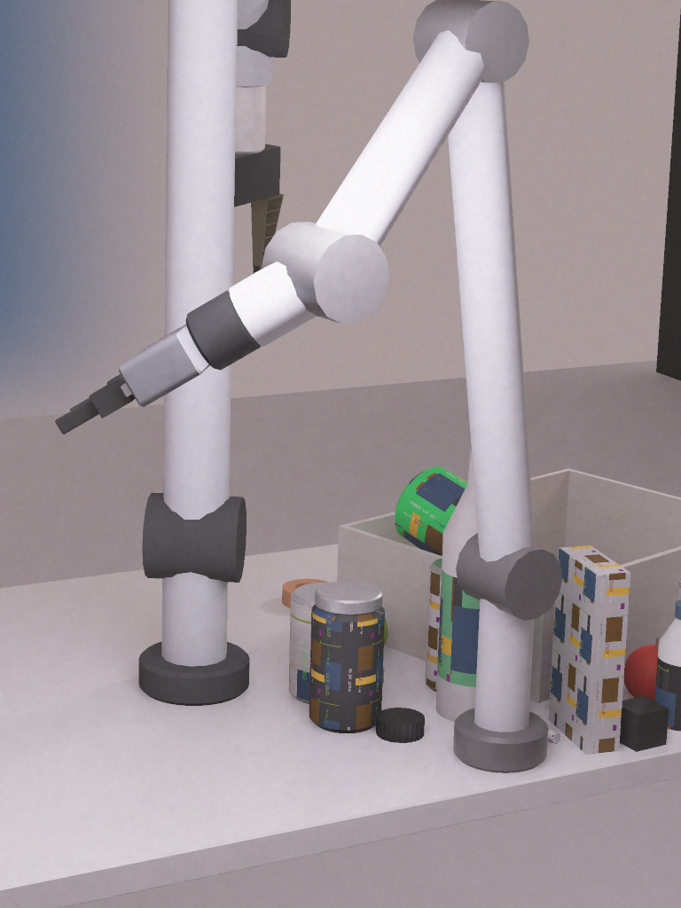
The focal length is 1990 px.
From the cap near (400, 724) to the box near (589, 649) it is twenty centimetres.
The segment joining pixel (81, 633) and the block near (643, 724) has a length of sixty-five centimetres.
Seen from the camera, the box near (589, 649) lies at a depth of one hundred eighty-nine centimetres.
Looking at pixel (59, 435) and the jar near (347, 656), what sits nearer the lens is the jar near (347, 656).
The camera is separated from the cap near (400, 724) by one hundred ninety-two centimetres.
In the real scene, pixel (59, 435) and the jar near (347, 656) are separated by four hundred sixty-three centimetres, point to point.
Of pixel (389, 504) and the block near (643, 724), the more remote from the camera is pixel (389, 504).
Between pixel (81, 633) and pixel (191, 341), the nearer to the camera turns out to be pixel (191, 341).
